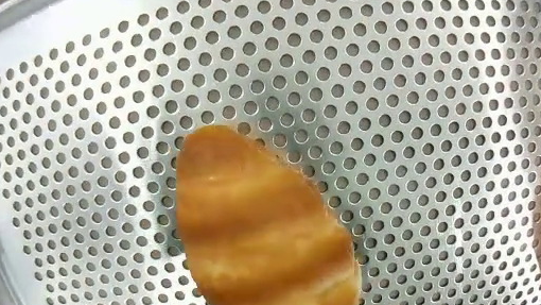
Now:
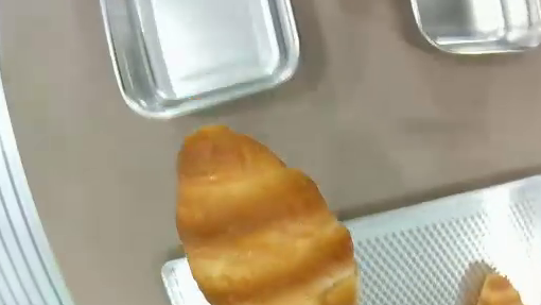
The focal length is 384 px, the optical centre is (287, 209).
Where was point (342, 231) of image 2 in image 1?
moved
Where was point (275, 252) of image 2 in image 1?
moved
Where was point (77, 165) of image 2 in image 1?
out of view
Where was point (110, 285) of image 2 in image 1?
out of view
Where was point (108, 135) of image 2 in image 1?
out of view
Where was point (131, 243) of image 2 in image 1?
out of view
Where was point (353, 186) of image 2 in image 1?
out of view
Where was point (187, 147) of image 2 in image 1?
moved
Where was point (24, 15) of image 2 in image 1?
out of view
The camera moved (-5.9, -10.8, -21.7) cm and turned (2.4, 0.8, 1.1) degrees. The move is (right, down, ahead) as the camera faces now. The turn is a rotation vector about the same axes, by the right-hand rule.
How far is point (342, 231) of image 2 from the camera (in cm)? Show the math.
In image 1: it moved, so can't triangulate
Depth ≈ 12.0 cm
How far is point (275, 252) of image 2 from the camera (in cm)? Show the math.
In image 1: it moved, so can't triangulate
Depth ≈ 10.5 cm
